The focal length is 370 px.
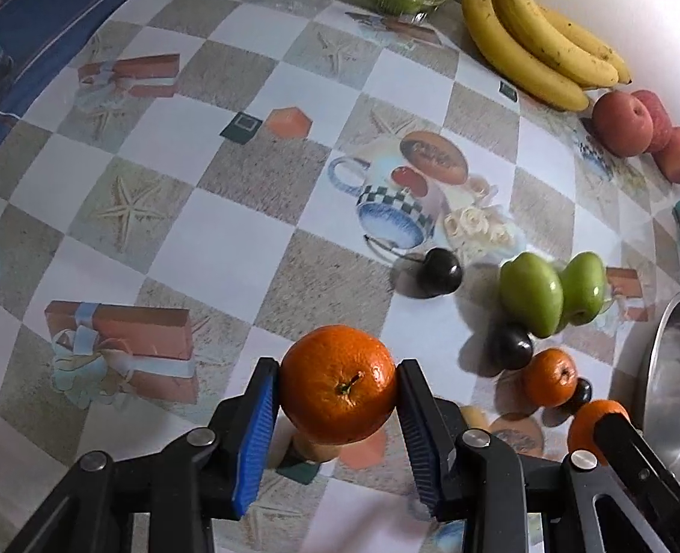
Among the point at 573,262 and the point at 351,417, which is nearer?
the point at 351,417

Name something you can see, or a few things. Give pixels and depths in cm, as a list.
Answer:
- checked tablecloth (183,207): 20.0 cm

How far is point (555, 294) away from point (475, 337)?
0.057 m

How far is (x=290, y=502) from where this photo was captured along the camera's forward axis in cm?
16.4

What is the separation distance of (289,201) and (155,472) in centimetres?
17.6

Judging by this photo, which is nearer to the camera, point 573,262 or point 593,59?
point 573,262

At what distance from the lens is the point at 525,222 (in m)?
0.246

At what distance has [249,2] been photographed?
258 mm

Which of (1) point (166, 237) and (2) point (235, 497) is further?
(1) point (166, 237)

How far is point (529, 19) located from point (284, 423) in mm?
379

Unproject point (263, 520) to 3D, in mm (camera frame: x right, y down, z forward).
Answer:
(-39, 127, 159)

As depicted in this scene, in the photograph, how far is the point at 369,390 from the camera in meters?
0.101

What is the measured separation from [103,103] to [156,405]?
213 millimetres

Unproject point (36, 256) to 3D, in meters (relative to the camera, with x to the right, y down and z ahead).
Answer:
(-0.186, -0.012, 0.170)

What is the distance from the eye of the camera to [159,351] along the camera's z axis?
0.174 metres

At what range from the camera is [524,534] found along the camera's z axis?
0.148 ft

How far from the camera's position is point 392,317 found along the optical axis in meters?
0.206

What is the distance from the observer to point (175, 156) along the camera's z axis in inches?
8.17
